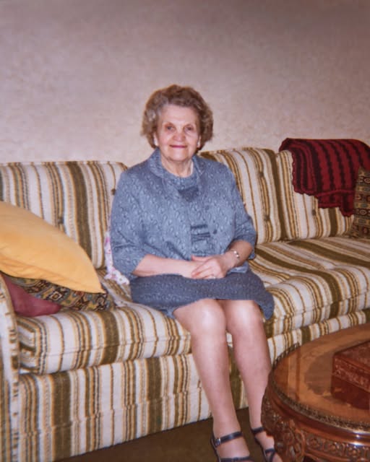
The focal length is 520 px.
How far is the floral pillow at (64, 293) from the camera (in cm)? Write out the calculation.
Edge pixels: (12, 282), (111, 296)
Physical size ≈ 32.7 cm
Size in pixels = sqrt((111 - 12)^2 + (296 - 282)^2) = 100 px
Depth = focal length * physical size / size in pixels = 520 * 32.7 / 100 = 170.0 cm
